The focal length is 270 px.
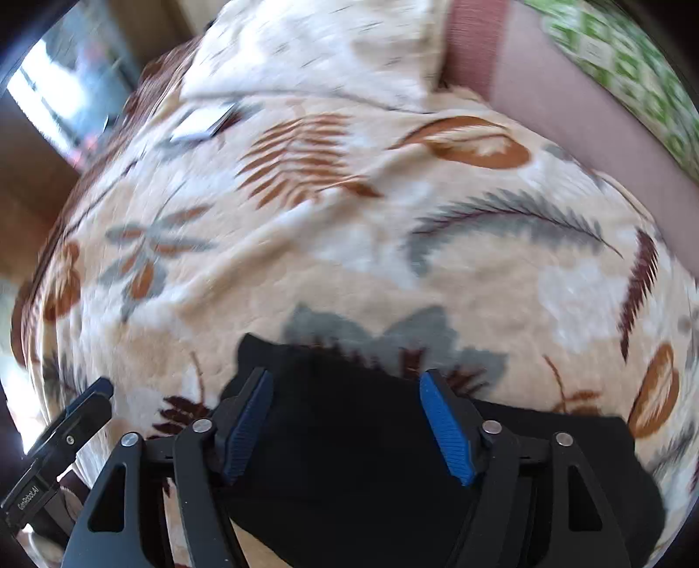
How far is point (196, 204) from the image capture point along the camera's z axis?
0.738 ft

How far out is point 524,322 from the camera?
0.170 m

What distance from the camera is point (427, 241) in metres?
0.196

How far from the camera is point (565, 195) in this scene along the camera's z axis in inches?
8.13

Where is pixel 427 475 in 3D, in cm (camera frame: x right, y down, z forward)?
(5.0, 10.6, 13.3)

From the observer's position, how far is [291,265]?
7.69 inches

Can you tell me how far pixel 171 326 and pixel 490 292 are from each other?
0.247 m

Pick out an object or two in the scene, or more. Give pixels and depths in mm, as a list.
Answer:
- black pants [349, 437]: 141 mm
- leaf-patterned blanket [349, 240]: 200 mm

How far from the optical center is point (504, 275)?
0.183 metres

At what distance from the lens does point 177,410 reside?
6.35 inches

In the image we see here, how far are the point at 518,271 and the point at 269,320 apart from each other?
0.196 meters

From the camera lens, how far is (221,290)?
0.187 m

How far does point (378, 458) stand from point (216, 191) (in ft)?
0.868

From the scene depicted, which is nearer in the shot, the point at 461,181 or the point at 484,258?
the point at 484,258

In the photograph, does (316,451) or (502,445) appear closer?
(502,445)

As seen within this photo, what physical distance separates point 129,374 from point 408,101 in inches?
15.59

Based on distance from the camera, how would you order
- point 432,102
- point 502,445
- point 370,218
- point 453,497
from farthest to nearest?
point 432,102 → point 370,218 → point 453,497 → point 502,445

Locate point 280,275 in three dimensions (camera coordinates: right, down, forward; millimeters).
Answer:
(-48, -19, 194)
